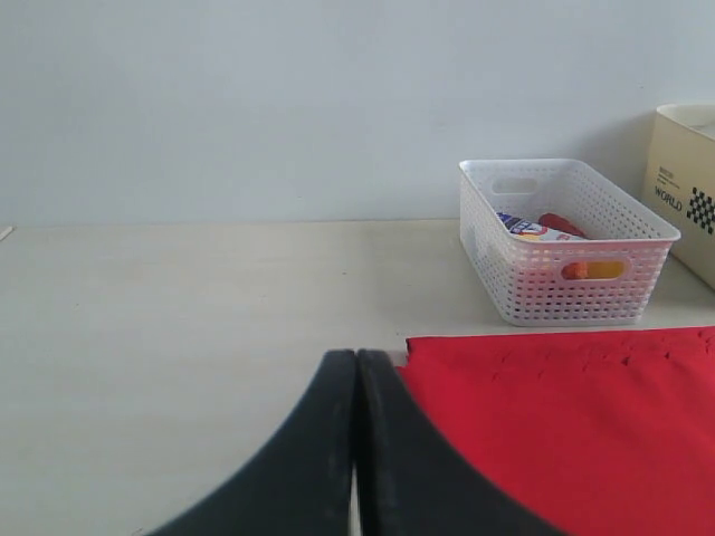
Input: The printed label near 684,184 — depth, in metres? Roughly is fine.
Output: 0.57 m.
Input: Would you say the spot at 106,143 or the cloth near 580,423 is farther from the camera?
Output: The spot at 106,143.
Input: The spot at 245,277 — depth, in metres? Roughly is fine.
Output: 0.56 m.
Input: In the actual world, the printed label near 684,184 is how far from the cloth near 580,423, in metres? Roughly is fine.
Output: 0.32 m.
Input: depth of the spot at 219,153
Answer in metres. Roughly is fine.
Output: 0.63 m.
